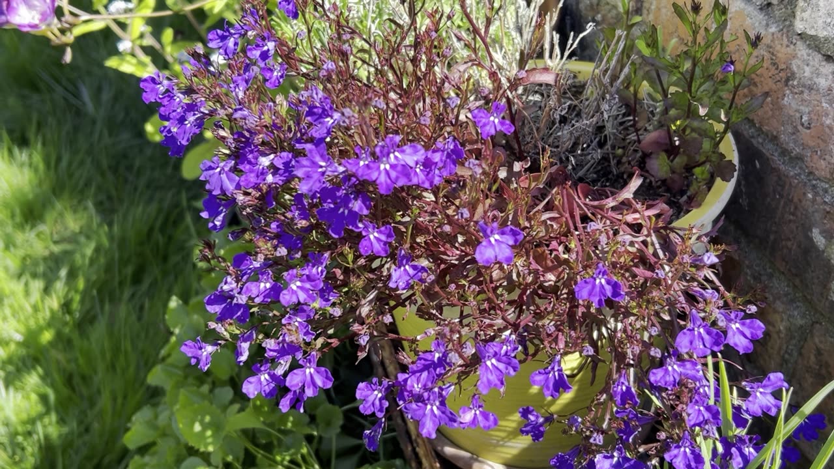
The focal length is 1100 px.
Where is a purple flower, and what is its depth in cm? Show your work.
Position in the image: (675, 372)
Opposite edges: (649, 377), (700, 368)
Size in pixels = sqrt((700 - 649)**2 + (377 - 368)**2) = 52 px
Actual size ~ 2.0 cm
Depth = focal length * actual size / size in pixels = 1100 * 2.0 / 52 = 42.3 cm
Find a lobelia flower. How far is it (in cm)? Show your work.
Position in the image: (496, 364)
Opposite edges: (483, 393), (508, 337)
Size in pixels = sqrt((508 - 483)**2 + (393 - 337)**2) = 61 px
Actual size ~ 2.3 cm
Depth = focal length * actual size / size in pixels = 1100 * 2.3 / 61 = 41.5 cm
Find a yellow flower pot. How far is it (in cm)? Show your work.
Position in the image: (520, 385)
Opposite edges: (464, 466), (730, 135)
Size in pixels = sqrt((730 - 464)**2 + (466 - 135)**2) = 425 px
Actual size ~ 20.0 cm
Depth = focal length * actual size / size in pixels = 1100 * 20.0 / 425 = 51.8 cm
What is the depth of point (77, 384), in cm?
63.5
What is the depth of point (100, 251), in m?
0.72
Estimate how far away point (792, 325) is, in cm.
52.3
